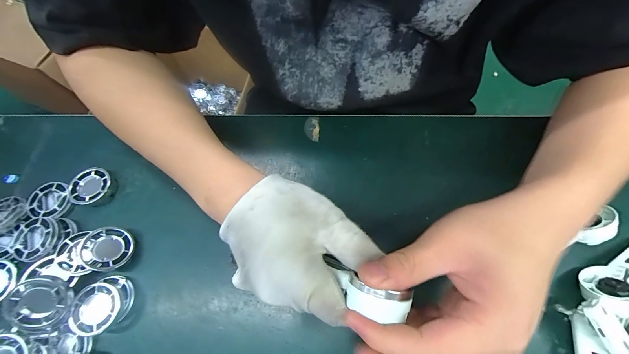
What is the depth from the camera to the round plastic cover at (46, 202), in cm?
27.2
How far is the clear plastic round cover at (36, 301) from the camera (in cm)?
21.1
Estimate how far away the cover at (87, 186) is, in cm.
27.2
